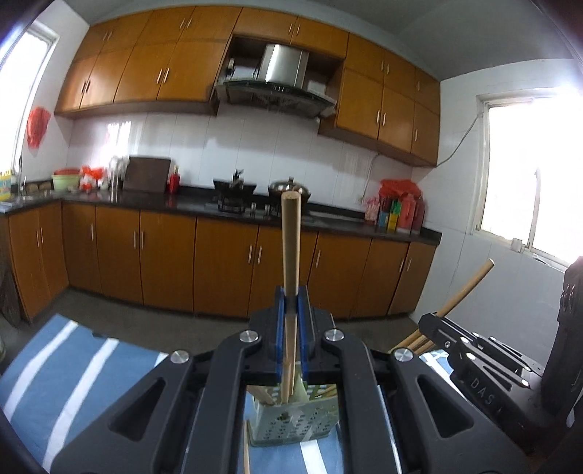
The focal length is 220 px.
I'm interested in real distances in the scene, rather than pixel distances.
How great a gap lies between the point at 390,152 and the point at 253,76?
1368 millimetres

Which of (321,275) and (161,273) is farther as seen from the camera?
(321,275)

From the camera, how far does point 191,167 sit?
1.633 metres

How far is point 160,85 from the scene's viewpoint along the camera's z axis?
1092 mm

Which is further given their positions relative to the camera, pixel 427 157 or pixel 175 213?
pixel 427 157

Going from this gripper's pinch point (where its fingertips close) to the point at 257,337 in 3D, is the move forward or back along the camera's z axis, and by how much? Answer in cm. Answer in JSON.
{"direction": "back", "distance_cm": 5.4}

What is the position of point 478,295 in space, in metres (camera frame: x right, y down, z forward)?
(1.398, 0.431, 1.181)

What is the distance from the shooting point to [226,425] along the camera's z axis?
1.57 inches

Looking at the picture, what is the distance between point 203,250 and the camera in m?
1.270

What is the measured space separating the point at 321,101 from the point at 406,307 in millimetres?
1826

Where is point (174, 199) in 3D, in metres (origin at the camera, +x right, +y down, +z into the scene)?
(-0.804, -0.264, 1.386)

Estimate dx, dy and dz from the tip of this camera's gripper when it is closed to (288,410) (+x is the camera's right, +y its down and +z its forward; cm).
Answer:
(-0.2, 15.2, 6.0)

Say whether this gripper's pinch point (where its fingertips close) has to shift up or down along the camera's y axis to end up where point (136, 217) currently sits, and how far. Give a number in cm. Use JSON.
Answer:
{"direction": "up", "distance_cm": 15.6}

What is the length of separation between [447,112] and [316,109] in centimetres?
133.7

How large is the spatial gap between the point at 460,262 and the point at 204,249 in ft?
6.192

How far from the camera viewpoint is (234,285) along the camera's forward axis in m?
1.373

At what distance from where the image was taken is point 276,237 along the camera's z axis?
1.353 m

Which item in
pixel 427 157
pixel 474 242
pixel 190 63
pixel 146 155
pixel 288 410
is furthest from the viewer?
pixel 427 157

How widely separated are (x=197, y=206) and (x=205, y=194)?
1.383ft

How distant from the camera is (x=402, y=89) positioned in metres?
1.464

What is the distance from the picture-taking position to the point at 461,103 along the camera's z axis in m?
1.323

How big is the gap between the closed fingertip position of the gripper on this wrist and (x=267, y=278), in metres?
1.306

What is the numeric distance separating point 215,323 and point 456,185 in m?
2.200

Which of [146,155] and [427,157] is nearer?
[146,155]

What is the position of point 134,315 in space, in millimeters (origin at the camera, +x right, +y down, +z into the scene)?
(-1065, 529, 1184)

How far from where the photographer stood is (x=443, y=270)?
1574 millimetres

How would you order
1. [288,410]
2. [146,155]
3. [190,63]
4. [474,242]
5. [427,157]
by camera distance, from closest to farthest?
[288,410], [190,63], [474,242], [146,155], [427,157]
